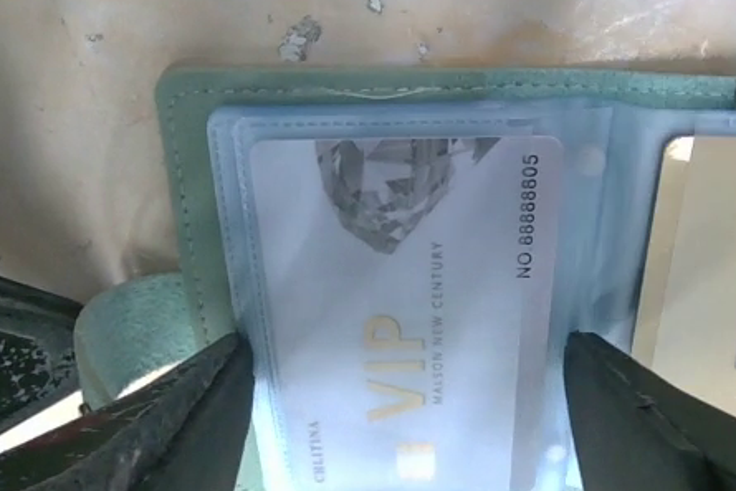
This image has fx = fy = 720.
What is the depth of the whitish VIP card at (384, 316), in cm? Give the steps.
True span ≈ 5.7 cm
Edge pixels: (258, 318), (549, 315)
Apparent span = √((549 − 258)² + (318 − 315)²) = 291 px
Distance = focal length × true span ÷ apparent span = 720 × 5.7 ÷ 291 = 14.1 cm
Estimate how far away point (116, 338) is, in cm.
13.5
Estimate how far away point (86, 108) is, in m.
0.128
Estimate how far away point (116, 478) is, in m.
0.083
